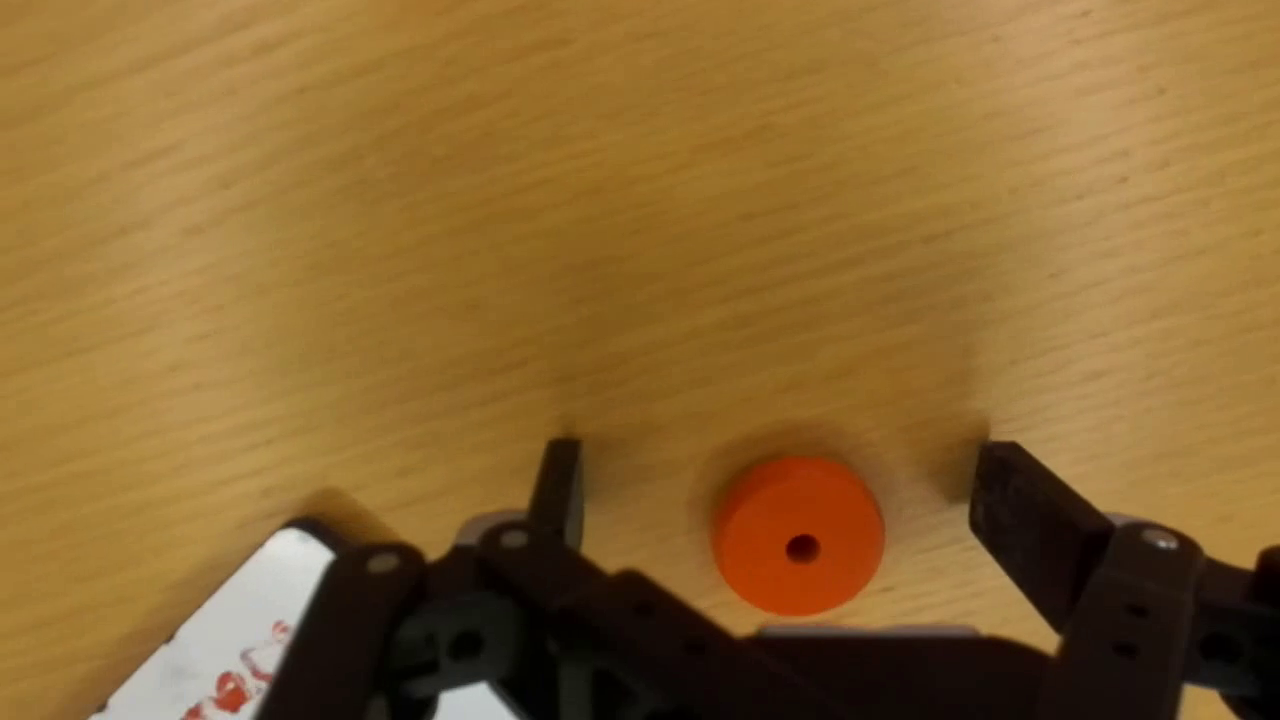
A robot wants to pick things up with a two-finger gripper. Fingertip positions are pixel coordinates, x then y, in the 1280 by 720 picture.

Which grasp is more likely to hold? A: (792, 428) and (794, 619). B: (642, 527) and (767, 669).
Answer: A

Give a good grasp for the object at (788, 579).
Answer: [[670, 573], [920, 481]]

